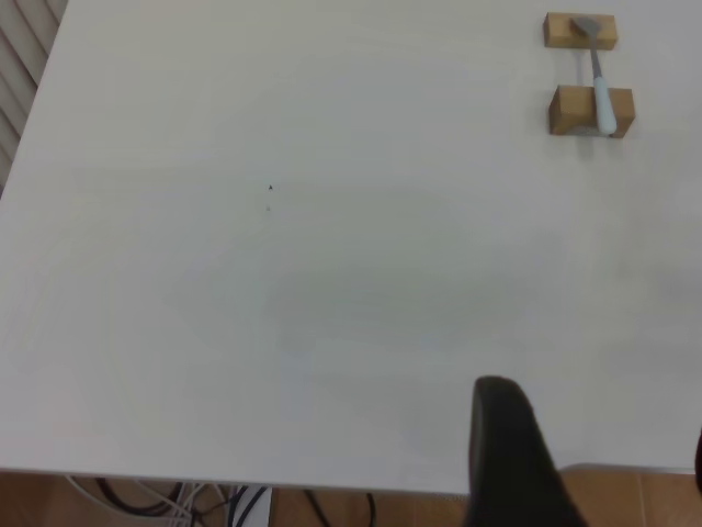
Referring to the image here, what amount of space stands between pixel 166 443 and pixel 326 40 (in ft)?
1.268

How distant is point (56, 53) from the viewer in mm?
623

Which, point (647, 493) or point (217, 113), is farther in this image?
point (647, 493)

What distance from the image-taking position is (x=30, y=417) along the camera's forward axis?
0.473m

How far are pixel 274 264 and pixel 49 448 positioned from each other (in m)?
0.203

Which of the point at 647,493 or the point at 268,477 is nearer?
the point at 268,477

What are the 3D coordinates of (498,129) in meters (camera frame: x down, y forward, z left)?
(-0.124, 0.585, -0.122)

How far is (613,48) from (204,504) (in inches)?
38.03

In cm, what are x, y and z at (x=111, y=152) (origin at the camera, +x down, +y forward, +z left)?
(-10.1, 57.3, 20.9)

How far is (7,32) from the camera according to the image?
63.8 cm

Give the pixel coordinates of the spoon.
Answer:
[599, 82]

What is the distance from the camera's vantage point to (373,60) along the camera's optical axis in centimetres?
61.9

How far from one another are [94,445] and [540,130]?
17.00 inches

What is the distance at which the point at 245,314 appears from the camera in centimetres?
50.7

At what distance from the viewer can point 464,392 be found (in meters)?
0.481

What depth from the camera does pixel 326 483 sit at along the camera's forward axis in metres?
0.453

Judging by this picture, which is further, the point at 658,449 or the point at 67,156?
the point at 67,156

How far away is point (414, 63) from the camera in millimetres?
618
